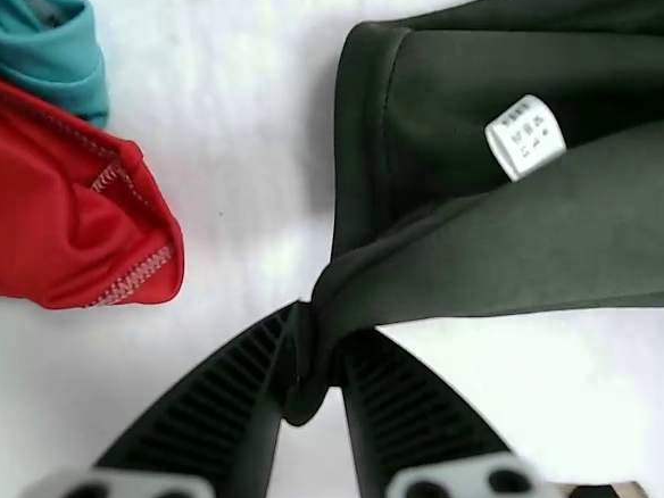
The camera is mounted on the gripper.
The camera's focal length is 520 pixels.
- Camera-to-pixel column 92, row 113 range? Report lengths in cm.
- 15.9 cm.
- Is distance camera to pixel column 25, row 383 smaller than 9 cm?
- No.
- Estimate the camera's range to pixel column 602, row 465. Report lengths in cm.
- 19.8 cm.
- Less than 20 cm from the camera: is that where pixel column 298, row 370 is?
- Yes.
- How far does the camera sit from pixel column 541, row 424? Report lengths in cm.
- 19.3 cm.
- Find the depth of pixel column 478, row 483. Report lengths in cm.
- 7.5 cm.
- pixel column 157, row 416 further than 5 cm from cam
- Yes.
